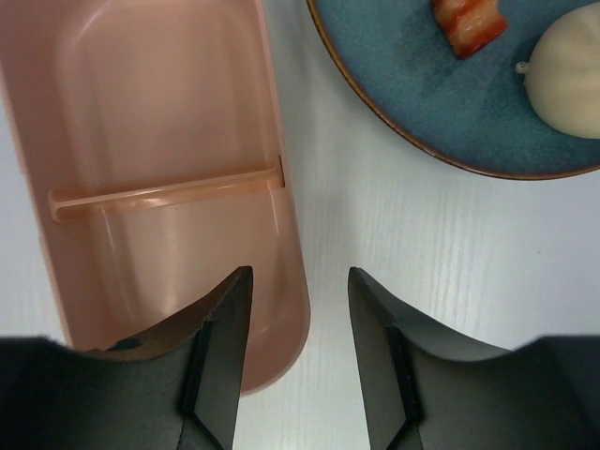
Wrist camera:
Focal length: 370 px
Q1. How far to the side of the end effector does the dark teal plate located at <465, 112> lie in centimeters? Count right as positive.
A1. 7.8

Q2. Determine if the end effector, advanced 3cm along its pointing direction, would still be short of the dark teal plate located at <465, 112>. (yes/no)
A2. Yes

